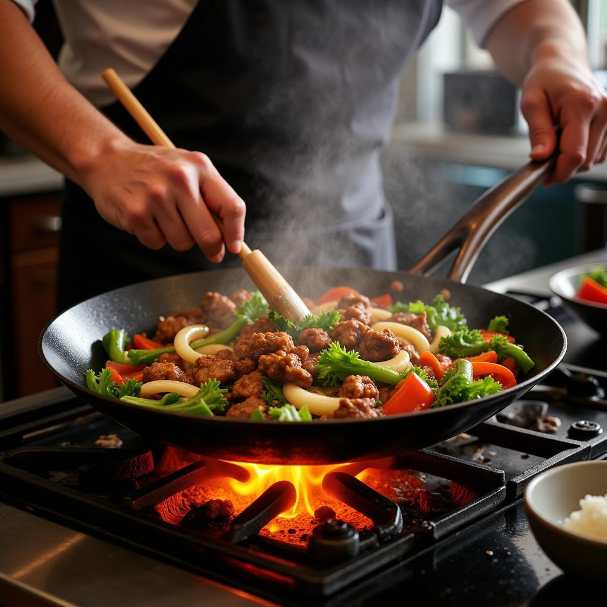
For the red bell pepper slice located at (409, 396) and the wooden spoon, whose distance to the camera is larger?
wooden spoon
What distance is the food in wok from the camera at? I need it in centimeters. A rough figure will do. Leave out the unit.
89
